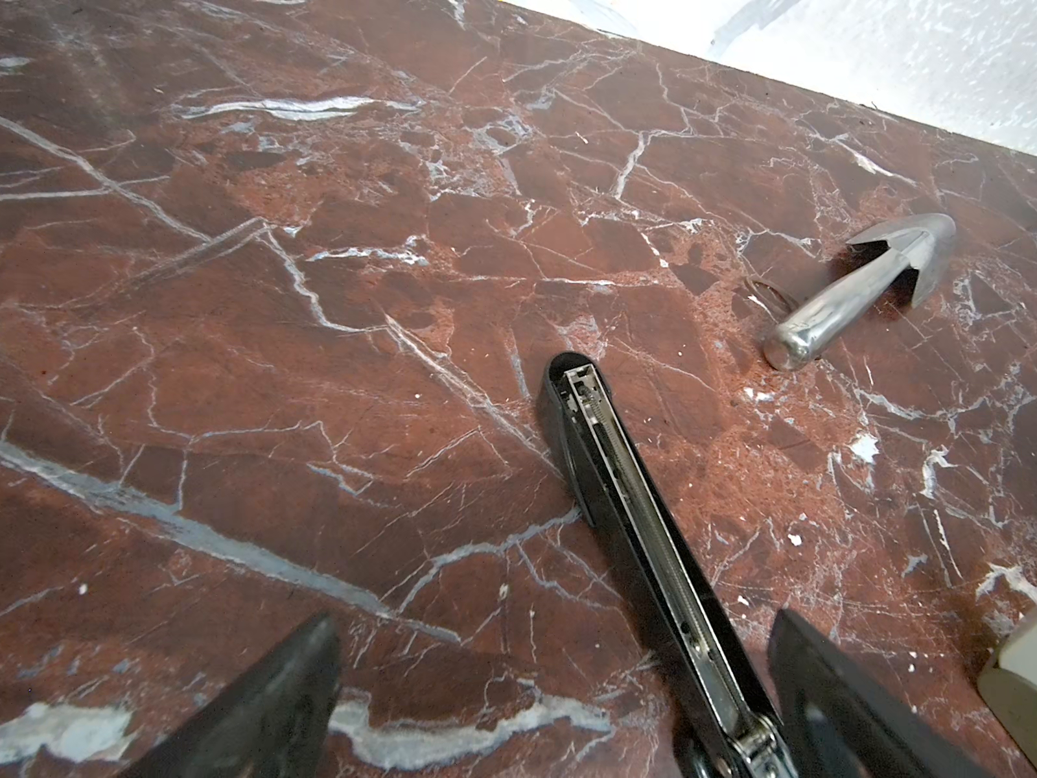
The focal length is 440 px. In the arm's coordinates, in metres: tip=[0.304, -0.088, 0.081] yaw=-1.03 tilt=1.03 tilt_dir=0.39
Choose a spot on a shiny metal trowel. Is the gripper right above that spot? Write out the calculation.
Shiny metal trowel: pixel (916, 236)
Spot straight below the gripper: (500, 653)
Gap right in the image ≈ 0.275 m
Gap up in the image ≈ 0.235 m
Image right, in the arm's axes = (cos(yaw), sin(yaw)) = (cos(-1.03), sin(-1.03)) = (0.515, -0.857)
Image up, in the arm's axes = (-sin(yaw), cos(yaw)) = (0.857, 0.515)
Move = gap right × image right + gap up × image up = 0.275 × (0.515, -0.857) + 0.235 × (0.857, 0.515) = (0.343, -0.115) m
Goal = tip + move = (0.304, -0.088) + (0.343, -0.115) = (0.647, -0.203) m
Length of the move = √(0.343² + (-0.115)²) = 0.362 m
Lined up (within 0.02 m)? 0.362 ≥ 0.02, so no
